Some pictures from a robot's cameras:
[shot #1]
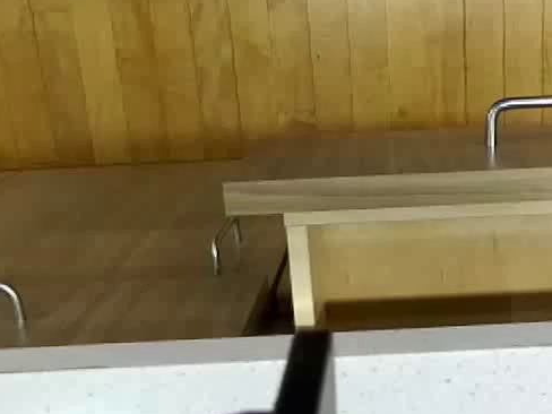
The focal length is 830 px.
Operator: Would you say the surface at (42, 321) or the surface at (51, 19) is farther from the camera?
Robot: the surface at (51, 19)
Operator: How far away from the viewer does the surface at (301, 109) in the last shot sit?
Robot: 4.2 feet
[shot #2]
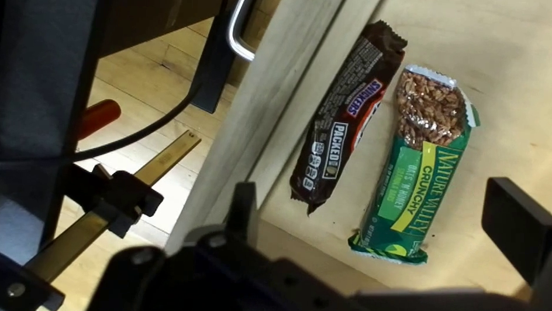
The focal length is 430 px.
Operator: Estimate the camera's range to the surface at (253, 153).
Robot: 0.6 feet
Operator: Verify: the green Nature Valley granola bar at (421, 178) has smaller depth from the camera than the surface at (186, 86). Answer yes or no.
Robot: yes
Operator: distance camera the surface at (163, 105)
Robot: 3.6 feet
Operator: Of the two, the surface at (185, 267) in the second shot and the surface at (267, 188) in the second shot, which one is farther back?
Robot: the surface at (267, 188) in the second shot
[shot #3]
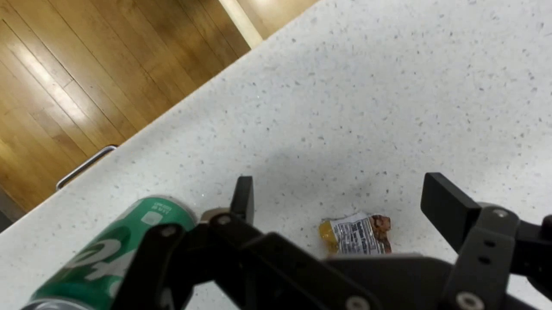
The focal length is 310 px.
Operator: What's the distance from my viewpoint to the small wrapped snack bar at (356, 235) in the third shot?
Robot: 0.7 feet
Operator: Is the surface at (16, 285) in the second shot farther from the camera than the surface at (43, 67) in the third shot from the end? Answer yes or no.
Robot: no
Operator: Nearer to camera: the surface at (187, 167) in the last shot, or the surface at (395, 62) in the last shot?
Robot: the surface at (395, 62) in the last shot
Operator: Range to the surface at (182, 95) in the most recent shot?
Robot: 3.6 feet
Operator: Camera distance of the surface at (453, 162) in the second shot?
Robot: 0.8 feet
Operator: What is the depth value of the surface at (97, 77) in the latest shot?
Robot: 3.6 feet
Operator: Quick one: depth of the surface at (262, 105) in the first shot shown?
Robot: 4.2 feet
